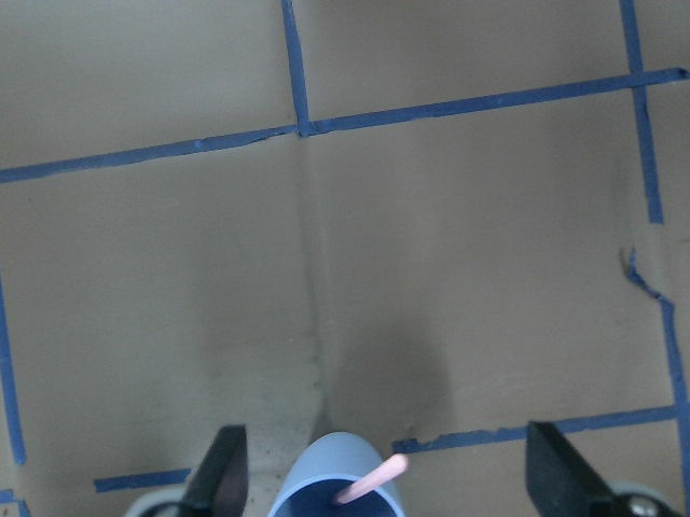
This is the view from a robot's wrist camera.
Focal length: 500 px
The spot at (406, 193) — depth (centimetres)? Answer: Roughly 36.1 centimetres from the viewpoint.
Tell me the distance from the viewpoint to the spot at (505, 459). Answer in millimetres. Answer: Around 357 millimetres.
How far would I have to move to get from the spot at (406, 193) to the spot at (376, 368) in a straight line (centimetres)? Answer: About 12.9 centimetres apart.
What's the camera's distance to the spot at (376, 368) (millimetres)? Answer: Around 361 millimetres.
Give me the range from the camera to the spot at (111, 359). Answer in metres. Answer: Somewhere near 0.368 metres.
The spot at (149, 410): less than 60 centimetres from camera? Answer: yes
